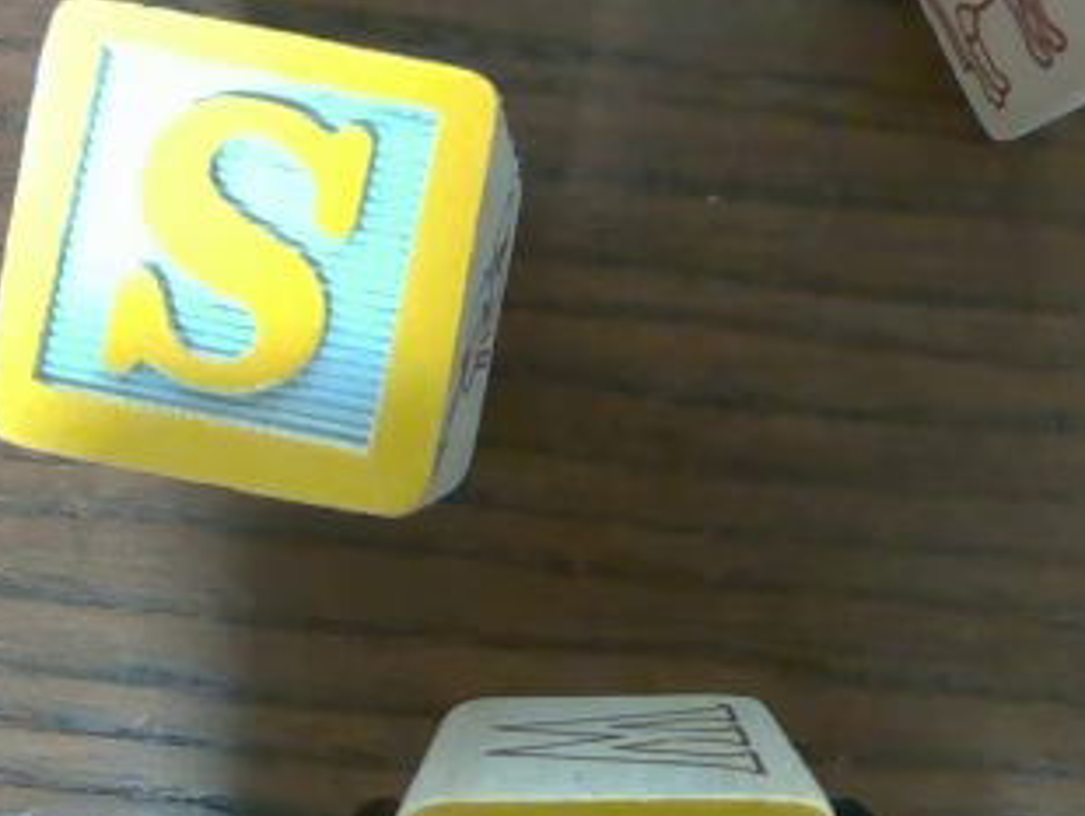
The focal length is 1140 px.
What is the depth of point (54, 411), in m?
0.07
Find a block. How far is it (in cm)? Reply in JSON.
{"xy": [267, 187], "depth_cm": 7.4}
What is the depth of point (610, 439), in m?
0.10
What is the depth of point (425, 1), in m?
0.10
